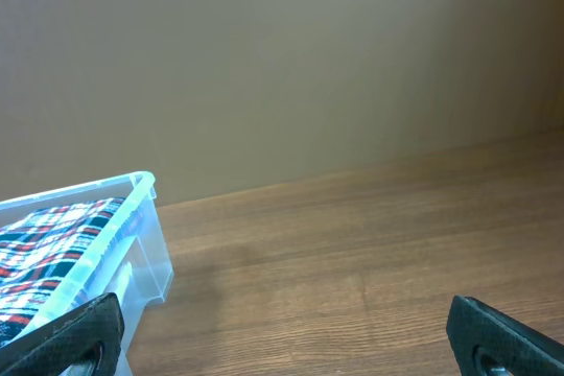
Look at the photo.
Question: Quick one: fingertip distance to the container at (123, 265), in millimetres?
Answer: Approximately 284 millimeters.

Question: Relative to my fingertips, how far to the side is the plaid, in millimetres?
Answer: Estimate: 239 millimeters left.

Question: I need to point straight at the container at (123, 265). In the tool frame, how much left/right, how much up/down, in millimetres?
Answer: It's 164 millimeters left and 132 millimeters down in the gripper's frame.

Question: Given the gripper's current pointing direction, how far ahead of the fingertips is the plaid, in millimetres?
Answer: 165 millimeters forward.

